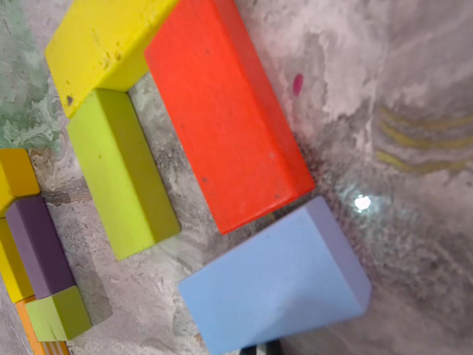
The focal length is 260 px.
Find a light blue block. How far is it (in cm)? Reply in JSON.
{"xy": [272, 277], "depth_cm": 7.2}
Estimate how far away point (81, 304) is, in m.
0.174
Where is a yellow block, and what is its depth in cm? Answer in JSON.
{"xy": [106, 39], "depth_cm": 8.8}
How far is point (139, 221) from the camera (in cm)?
9.9
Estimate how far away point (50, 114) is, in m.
0.147
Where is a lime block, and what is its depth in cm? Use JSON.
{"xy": [119, 169], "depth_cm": 9.9}
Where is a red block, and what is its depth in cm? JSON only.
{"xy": [226, 111], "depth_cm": 6.9}
